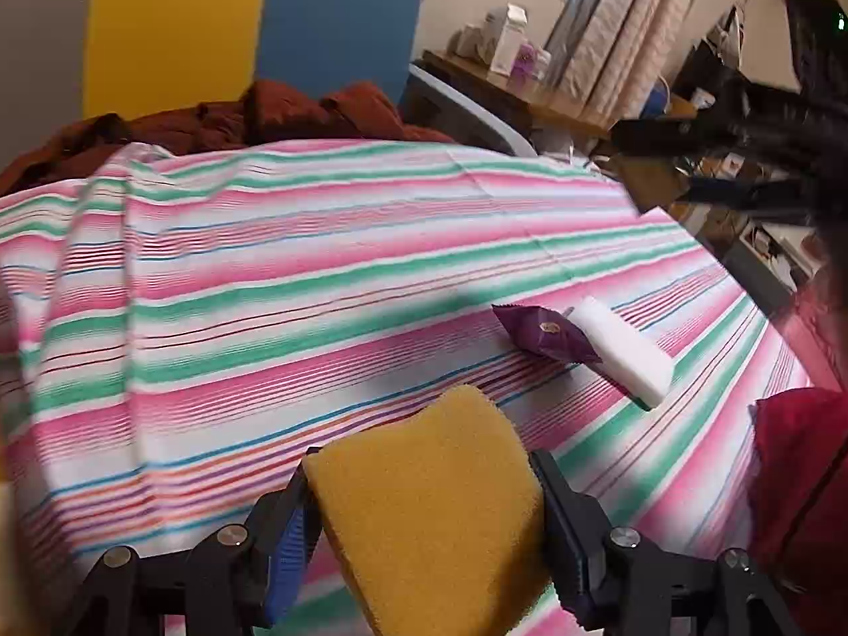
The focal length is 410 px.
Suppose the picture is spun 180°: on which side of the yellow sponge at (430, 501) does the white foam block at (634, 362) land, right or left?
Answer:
left
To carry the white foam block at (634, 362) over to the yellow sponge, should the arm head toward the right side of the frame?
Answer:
no
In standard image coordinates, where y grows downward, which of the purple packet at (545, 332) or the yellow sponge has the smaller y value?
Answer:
the purple packet
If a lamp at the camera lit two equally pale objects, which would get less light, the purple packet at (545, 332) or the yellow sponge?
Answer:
the purple packet
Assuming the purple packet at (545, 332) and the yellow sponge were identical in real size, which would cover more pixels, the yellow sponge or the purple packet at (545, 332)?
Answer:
the yellow sponge
